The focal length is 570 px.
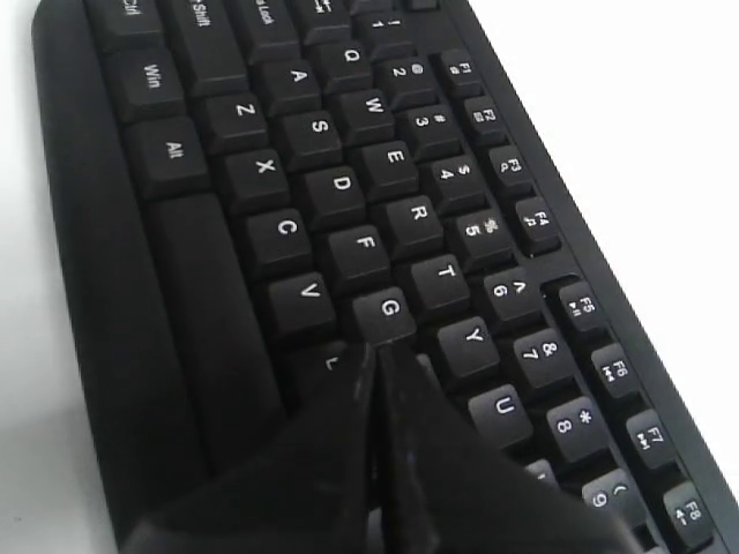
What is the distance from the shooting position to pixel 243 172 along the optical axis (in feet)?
0.494

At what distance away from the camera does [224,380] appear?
0.130 m

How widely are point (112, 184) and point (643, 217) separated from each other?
7.29 inches

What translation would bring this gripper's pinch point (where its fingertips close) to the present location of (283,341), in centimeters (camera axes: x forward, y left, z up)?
(1.7, 2.2, 1.3)

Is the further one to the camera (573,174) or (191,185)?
(573,174)

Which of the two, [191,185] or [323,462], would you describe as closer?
[323,462]

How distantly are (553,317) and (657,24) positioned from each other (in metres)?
0.185

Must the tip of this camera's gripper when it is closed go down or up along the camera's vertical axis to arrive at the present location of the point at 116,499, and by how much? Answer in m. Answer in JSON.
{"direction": "down", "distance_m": 0.018}

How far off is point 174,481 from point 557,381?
0.096 meters

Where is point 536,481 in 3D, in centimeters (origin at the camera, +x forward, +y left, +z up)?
(6.7, -2.0, -2.6)

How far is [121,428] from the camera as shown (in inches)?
4.89

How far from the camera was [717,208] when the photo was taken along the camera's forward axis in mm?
233

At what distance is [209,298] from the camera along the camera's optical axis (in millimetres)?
136

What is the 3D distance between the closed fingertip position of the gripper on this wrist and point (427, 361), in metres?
0.028

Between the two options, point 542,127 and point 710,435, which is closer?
point 710,435

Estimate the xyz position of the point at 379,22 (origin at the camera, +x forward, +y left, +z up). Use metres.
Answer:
(0.185, -0.003, 0.075)

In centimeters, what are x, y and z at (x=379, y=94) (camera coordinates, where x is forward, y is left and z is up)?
(17.3, -0.3, 4.9)

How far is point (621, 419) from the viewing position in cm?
15.0

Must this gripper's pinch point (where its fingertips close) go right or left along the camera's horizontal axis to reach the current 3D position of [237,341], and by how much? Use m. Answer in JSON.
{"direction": "left", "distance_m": 0.032}

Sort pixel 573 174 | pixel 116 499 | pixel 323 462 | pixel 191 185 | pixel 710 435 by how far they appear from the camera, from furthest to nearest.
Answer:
pixel 573 174
pixel 710 435
pixel 191 185
pixel 116 499
pixel 323 462

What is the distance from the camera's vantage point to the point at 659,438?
0.493 feet

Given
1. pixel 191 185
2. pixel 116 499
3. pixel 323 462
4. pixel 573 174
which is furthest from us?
pixel 573 174

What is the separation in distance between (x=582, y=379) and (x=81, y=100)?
0.152m

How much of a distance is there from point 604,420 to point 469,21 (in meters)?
0.137

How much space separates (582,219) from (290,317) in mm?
97

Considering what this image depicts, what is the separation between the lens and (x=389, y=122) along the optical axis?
0.556 ft

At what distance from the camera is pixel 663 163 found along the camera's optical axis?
0.233 meters
